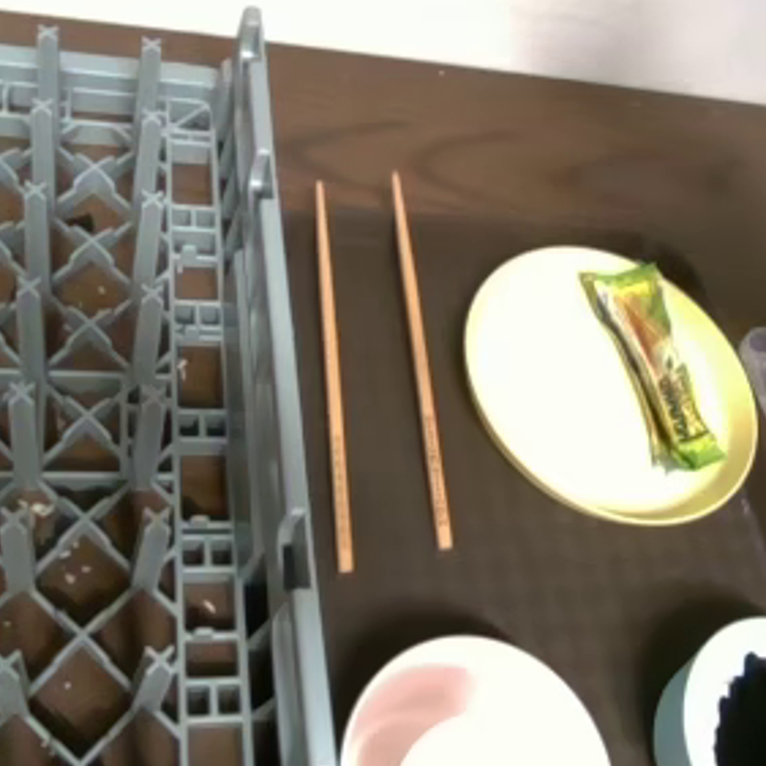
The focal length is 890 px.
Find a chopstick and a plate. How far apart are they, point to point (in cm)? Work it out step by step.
Chopstick: pixel (404, 241), depth: about 54.5 cm
Plate: pixel (554, 396), depth: about 52.1 cm
Gap in the image plane: about 12.8 cm
Depth gap = 54.5 - 52.1 = 2.4 cm
Total distance = sqrt(gap in the image plane^2 + depth gap^2) = sqrt(12.8^2 + 2.4^2) = 13.0 cm
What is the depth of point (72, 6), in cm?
58.4
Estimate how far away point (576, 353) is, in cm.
54.1
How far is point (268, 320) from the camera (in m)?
0.39
